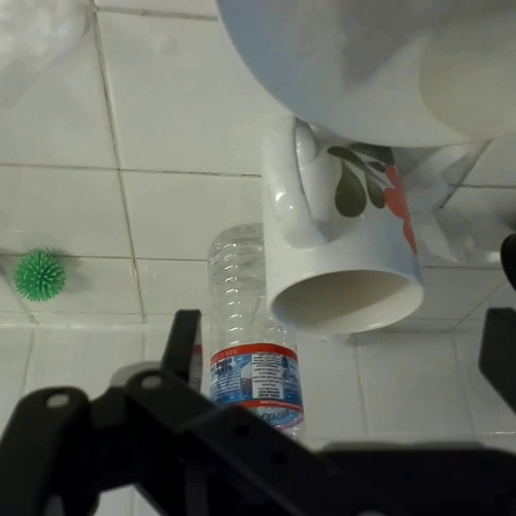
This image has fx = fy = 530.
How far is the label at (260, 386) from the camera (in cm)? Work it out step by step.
Physical size ≈ 5.7 cm
Edges: (211, 386), (299, 386)
Size in the image = 299 - 211 = 88 px
Depth = focal length · physical size / size in the image = 530 · 5.7 / 88 = 34.3 cm
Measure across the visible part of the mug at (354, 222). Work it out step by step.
Physical size ≈ 7.6 cm
Edges: (264, 227), (410, 220)
Size in the image = √((410 - 264)² + (227 - 220)²) = 146 px
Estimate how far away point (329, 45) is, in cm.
22.8
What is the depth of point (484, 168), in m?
0.332
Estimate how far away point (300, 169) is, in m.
0.240
